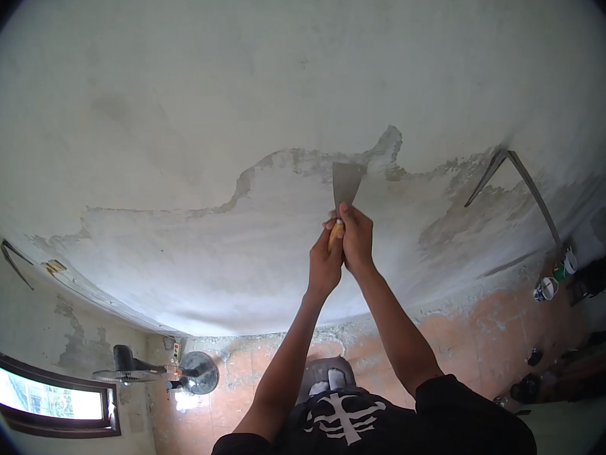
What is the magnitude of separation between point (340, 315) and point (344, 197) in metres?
1.27

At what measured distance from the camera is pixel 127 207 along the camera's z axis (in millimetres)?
405

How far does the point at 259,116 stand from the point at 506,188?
763mm

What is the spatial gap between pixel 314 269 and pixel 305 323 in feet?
0.32

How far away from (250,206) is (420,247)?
0.62 m

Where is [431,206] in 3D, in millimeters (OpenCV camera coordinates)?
(347, -55, 569)

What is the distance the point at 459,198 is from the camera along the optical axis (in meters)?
0.55

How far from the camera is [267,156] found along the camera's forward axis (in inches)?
14.66

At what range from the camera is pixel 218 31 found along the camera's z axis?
191 millimetres

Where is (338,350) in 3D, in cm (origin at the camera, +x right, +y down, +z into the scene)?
(27.6, 97.2, 166.0)

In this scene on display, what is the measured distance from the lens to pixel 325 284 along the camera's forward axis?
39.7 centimetres

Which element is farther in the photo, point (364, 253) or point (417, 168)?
point (417, 168)

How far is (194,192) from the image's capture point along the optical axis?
408 mm

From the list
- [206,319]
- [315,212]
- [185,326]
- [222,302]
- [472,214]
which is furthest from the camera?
[185,326]

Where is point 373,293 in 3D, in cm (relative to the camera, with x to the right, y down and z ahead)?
(12.2, 11.6, 38.5)

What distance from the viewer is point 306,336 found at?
0.39 m

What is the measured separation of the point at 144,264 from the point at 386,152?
2.434 feet

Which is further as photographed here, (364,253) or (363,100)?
(364,253)

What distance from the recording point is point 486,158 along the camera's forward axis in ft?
1.38

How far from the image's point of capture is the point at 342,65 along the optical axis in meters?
0.25

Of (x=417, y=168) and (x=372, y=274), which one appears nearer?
(x=372, y=274)

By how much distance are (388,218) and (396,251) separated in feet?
0.75

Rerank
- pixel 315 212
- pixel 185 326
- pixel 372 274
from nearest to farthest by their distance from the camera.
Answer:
pixel 372 274 < pixel 315 212 < pixel 185 326
